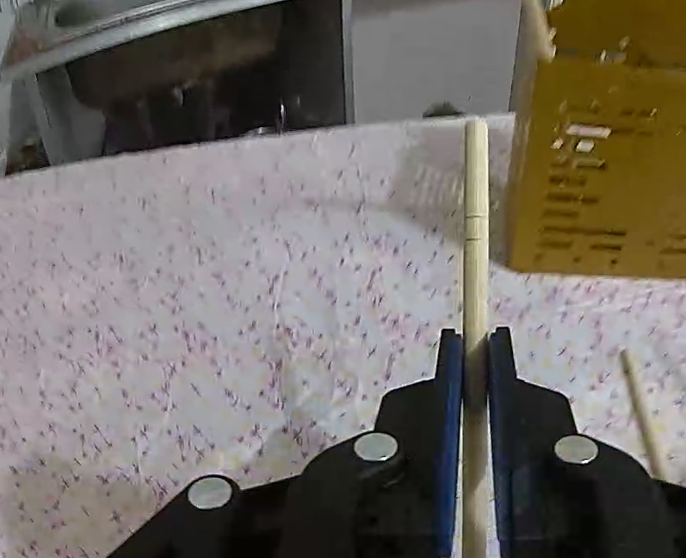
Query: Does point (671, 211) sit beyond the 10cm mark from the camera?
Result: Yep.
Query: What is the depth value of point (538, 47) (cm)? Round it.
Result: 20cm.
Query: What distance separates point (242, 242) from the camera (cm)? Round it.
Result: 33cm.
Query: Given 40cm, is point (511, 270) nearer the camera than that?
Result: Yep.
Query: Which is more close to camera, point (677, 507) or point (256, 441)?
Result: Point (677, 507).
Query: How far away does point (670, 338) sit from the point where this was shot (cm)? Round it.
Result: 24cm.
